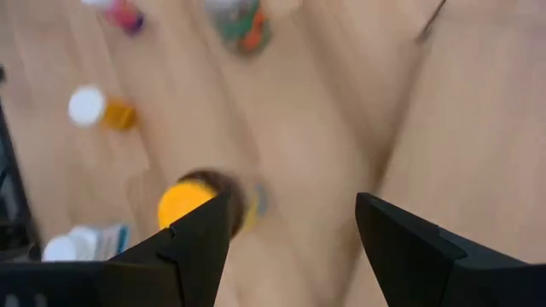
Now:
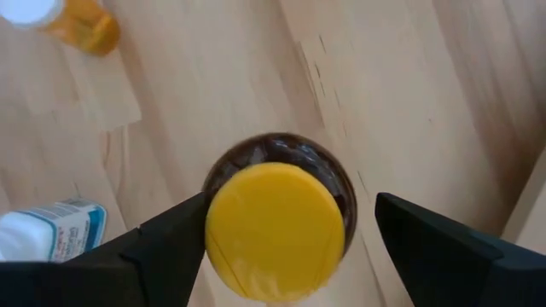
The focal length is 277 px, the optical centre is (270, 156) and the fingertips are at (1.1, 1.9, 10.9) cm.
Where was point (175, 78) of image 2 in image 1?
[169, 140]
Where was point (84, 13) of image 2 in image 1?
[118, 107]
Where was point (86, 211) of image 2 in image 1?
[116, 227]
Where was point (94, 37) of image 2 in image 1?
[122, 120]
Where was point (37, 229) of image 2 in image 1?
[90, 237]
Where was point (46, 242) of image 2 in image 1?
[95, 243]
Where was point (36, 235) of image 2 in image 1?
[90, 240]
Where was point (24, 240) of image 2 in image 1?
[83, 243]
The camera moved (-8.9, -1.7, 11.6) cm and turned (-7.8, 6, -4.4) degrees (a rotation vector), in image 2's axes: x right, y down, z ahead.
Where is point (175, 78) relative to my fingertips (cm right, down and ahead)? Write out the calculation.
In image 1: (169, 140)
Lens distortion: small
Corrected for the turn = (169, 140) rotated by (7.8, -6, 4.4) degrees = (135, 91)
Parallax in x = 135 - 175 = -40 px
Pixels from centre = 135 - 270 = -135 px
Depth = (focal length * move right - pixels from centre * move ahead) / parallax = (277 * (-8.9) - (-135) * 11.6) / (-40) = (-2465.3 - (-1566)) / (-40) = -899.3 / (-40) = 22.5 cm
Right of the camera = (x - centre x) * depth / focal length = (175 - 270) * 22.5 / 277 = -7.7 cm
Down from the camera = (y - centre y) * depth / focal length = (78 - 156) * 22.5 / 277 = -6.3 cm
Offset = (right, down, depth) - fingertips = (-7.7, -6.3, 22.5) - (1.1, 1.9, 10.9) = (-8.8, -8.2, 11.6) cm
Between the fingers? no
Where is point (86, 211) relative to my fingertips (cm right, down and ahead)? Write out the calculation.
In image 1: (116, 227)
Lens distortion: small
Corrected for the turn = (116, 227) rotated by (7.8, -6, 4.4) degrees = (76, 178)
Parallax in y = 178 - 211 = -33 px
Pixels from centre = 178 - 156 = 22 px
Depth = (focal length * move down - pixels from centre * move ahead) / parallax = (277 * (-1.7) - 22 * 11.6) / (-33) = (-470.9 - 255.2) / (-33) = -726.1 / (-33) = 22.0 cm
Right of the camera ~ -14.8 cm
Down from the camera ~ 4.4 cm
Offset = (right, down, depth) - fingertips = (-14.8, 4.4, 22.0) - (1.1, 1.9, 10.9) = (-15.9, 2.5, 11.1) cm
Between the fingers? no
